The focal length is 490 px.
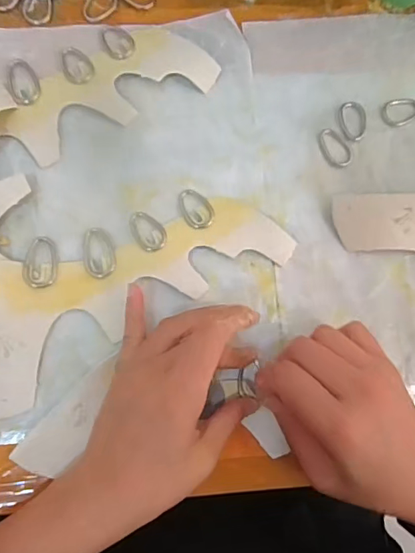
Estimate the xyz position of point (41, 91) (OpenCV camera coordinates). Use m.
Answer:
(-0.112, -0.124, 0.344)

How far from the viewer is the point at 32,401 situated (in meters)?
0.303

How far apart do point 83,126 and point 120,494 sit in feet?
0.780

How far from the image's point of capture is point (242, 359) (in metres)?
0.303

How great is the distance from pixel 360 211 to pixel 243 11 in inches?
6.77

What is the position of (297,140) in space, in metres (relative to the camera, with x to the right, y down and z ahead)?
(0.063, -0.095, 0.353)

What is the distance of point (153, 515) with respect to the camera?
252 mm

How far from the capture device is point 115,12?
365mm

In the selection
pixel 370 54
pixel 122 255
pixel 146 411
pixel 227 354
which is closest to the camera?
pixel 146 411

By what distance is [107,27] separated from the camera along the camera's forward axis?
35.9 cm

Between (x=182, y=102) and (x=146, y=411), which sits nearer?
(x=146, y=411)

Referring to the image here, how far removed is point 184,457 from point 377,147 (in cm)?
25.3

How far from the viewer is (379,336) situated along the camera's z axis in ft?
1.090

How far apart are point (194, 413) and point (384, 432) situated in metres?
0.101

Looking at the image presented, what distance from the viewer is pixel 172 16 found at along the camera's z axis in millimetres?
365

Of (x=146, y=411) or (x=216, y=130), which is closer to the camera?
(x=146, y=411)

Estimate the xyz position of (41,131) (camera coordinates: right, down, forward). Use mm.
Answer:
(-111, -96, 338)

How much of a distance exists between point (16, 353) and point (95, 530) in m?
0.119

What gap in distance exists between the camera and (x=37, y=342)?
30.9 centimetres

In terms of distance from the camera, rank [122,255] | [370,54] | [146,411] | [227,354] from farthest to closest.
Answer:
1. [370,54]
2. [122,255]
3. [227,354]
4. [146,411]

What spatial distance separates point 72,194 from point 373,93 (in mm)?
225

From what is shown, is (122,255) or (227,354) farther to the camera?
(122,255)

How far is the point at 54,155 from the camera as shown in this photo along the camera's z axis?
0.336 m
